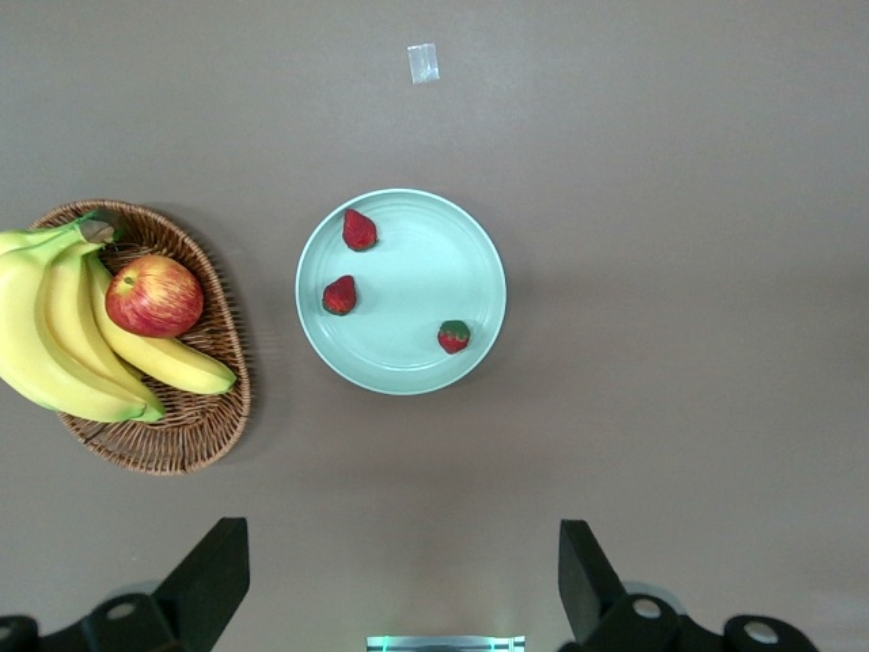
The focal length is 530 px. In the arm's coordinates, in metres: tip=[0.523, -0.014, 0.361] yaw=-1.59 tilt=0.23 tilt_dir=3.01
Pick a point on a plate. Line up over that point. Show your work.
Plate: at (408, 270)
Going straight down, the gripper lands at: (436, 278)
Gap right in the image ≈ -0.027 m
Gap up in the image ≈ 0.008 m
Image right, in the arm's axes = (cos(yaw), sin(yaw)) = (cos(-1.59), sin(-1.59)) = (-0.019, -1.000)
Image up, in the arm's axes = (-sin(yaw), cos(yaw)) = (1.000, -0.019)
Move = gap right × image right + gap up × image up = -0.027 × (-0.019, -1.000) + 0.008 × (1.000, -0.019) = (0.009, 0.027) m
New position = tip + move = (0.523, -0.014) + (0.009, 0.027) = (0.532, 0.013) m
Length of the move = √(0.009² + 0.027²) = 0.028 m
Lined up already (within 0.02 m)? 0.028 ≥ 0.02, so no
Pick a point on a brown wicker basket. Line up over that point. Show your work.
Brown wicker basket: at (204, 421)
Going straight down, the gripper lands at: (436, 278)
Gap right in the image ≈ -0.245 m
Gap up in the image ≈ -0.144 m
Image right, in the arm's axes = (cos(yaw), sin(yaw)) = (cos(-1.59), sin(-1.59)) = (-0.019, -1.000)
Image up, in the arm's axes = (-sin(yaw), cos(yaw)) = (1.000, -0.019)
Move = gap right × image right + gap up × image up = -0.245 × (-0.019, -1.000) + (-0.144) × (1.000, -0.019) = (-0.139, 0.248) m
New position = tip + move = (0.523, -0.014) + (-0.139, 0.248) = (0.384, 0.234) m
Length of the move = √((-0.139)² + 0.248²) = 0.284 m
Lined up already (within 0.02 m)? 0.284 ≥ 0.02, so no
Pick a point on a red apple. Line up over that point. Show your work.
Red apple: at (155, 295)
Going straight down, the gripper lands at: (436, 278)
Gap right in the image ≈ -0.239 m
Gap up in the image ≈ 0.005 m, after correcting for the viewing angle (in raw pixels, the point is below the landing spot)
Image right, in the arm's axes = (cos(yaw), sin(yaw)) = (cos(-1.59), sin(-1.59)) = (-0.019, -1.000)
Image up, in the arm's axes = (-sin(yaw), cos(yaw)) = (1.000, -0.019)
Move = gap right × image right + gap up × image up = -0.239 × (-0.019, -1.000) + 0.005 × (1.000, -0.019) = (0.010, 0.239) m
New position = tip + move = (0.523, -0.014) + (0.010, 0.239) = (0.533, 0.225) m
Length of the move = √(0.010² + 0.239²) = 0.239 m
Lined up already (within 0.02 m)? 0.239 ≥ 0.02, so no
